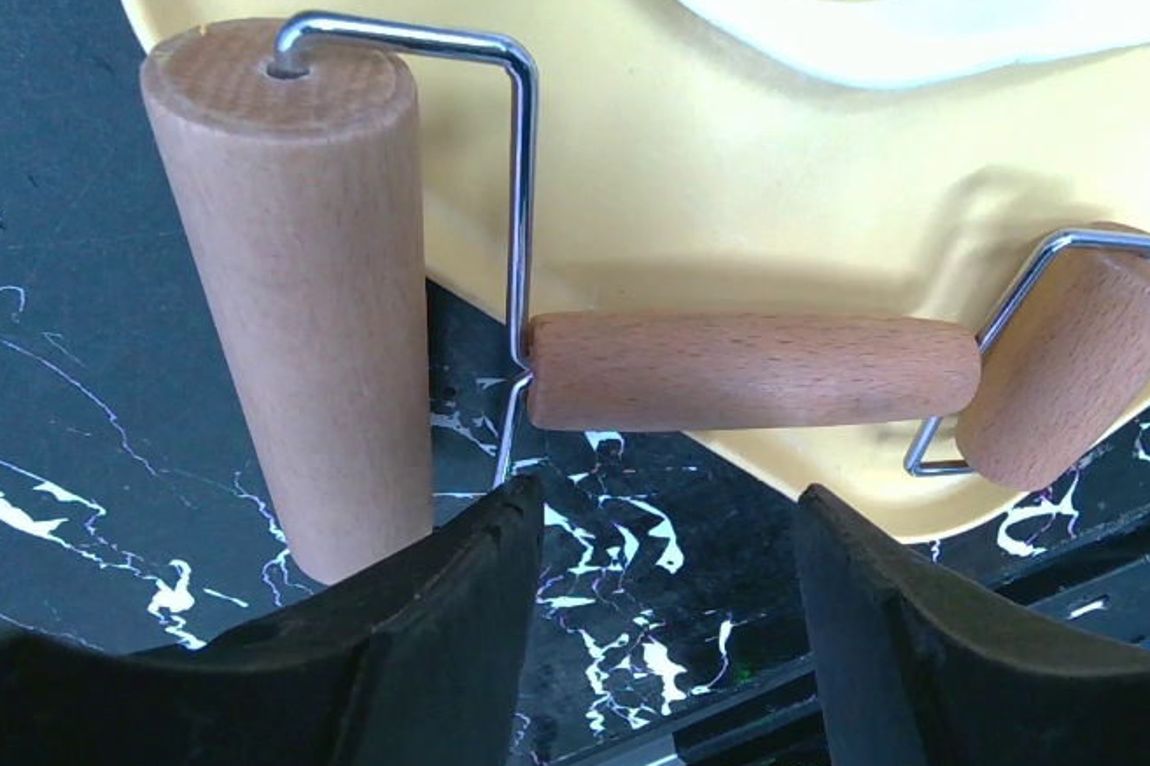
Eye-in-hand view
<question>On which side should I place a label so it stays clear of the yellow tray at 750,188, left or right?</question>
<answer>left</answer>
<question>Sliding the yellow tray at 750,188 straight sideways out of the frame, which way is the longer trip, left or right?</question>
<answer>left</answer>
